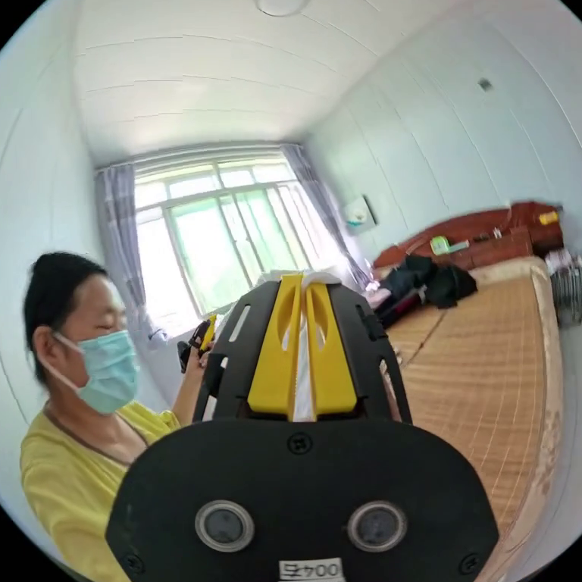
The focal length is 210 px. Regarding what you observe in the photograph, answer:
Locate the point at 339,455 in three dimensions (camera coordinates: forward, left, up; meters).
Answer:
(0.043, -0.011, -0.041)

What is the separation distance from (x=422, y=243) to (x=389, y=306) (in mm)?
940

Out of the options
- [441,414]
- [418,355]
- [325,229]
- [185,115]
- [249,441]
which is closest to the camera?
[249,441]

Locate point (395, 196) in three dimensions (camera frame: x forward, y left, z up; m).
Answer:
(2.144, -1.222, 1.109)

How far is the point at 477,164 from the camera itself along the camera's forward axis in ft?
4.16

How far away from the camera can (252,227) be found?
265.1 centimetres

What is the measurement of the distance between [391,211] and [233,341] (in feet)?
8.86

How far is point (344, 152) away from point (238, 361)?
3111 millimetres

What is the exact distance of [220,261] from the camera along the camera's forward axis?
2389 mm

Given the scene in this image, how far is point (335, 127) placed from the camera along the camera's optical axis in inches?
93.03

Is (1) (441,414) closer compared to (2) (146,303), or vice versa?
(1) (441,414)

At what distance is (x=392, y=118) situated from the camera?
1.71 m

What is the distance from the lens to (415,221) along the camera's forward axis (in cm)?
206.0

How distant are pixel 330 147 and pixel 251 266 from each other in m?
2.02

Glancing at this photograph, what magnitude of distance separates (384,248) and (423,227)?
0.62 metres

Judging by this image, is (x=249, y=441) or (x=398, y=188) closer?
(x=249, y=441)

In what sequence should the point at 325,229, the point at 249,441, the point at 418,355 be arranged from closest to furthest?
the point at 249,441 < the point at 418,355 < the point at 325,229

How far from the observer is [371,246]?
8.936 feet

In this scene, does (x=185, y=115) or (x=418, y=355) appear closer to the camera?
(x=418, y=355)

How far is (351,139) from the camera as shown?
2.27 m

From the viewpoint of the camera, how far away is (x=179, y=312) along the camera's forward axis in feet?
6.84

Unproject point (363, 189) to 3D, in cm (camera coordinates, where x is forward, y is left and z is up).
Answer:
(245.7, -92.6, 131.5)

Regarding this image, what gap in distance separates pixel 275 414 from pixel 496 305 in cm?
156.6
